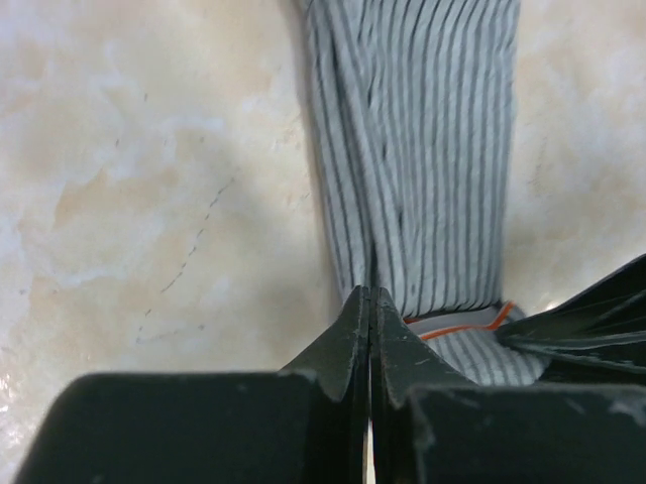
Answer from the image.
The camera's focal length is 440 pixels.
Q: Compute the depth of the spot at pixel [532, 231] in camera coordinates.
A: Approx. 222 mm
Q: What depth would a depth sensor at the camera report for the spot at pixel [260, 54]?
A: Approx. 168 mm
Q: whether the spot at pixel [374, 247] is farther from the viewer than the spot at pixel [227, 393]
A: Yes
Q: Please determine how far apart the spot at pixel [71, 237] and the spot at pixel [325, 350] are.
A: Approx. 106 mm
